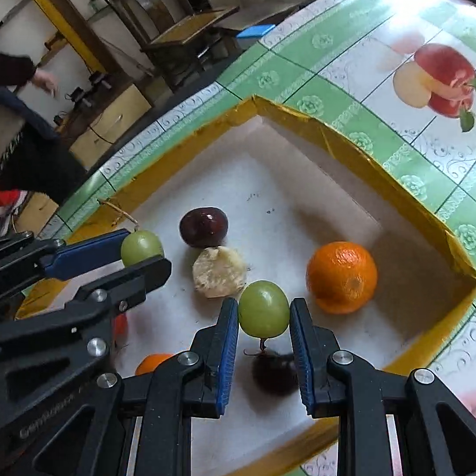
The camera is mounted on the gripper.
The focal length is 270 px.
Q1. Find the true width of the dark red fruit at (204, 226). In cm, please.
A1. 3.0

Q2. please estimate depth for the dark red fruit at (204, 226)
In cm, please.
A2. 15.4

